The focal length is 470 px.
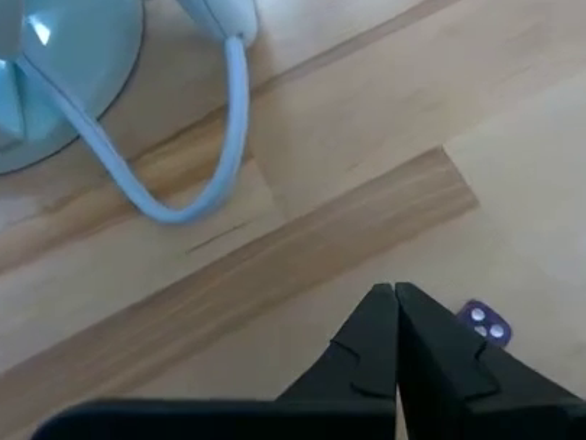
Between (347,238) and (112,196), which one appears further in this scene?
(112,196)

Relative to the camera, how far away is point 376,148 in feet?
0.477

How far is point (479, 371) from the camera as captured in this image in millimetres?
63

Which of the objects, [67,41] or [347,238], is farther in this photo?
[67,41]

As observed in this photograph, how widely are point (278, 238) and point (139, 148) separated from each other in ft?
0.191

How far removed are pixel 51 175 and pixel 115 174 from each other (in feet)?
0.100

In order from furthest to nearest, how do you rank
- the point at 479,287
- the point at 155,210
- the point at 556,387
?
the point at 155,210 → the point at 479,287 → the point at 556,387

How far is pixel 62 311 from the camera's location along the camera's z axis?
0.150 m

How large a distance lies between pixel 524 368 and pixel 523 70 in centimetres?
11.5

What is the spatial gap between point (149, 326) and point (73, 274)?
31 millimetres

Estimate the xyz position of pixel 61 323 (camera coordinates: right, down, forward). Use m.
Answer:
(-0.068, 0.031, 0.148)

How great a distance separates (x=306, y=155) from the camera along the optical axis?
5.89 inches

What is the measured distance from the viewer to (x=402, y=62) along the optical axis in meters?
0.153

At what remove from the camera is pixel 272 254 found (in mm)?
141

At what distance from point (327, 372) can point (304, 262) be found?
74 mm

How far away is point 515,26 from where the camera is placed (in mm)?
149

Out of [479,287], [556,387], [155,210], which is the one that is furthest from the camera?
[155,210]

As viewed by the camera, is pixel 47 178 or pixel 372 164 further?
pixel 47 178

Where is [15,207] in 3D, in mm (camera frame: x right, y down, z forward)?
(-90, -4, 165)

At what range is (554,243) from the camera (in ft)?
0.410

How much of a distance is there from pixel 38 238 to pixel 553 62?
0.175 m

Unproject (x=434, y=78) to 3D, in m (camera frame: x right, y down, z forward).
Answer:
(0.047, -0.046, 0.149)

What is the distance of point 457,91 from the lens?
0.479 feet
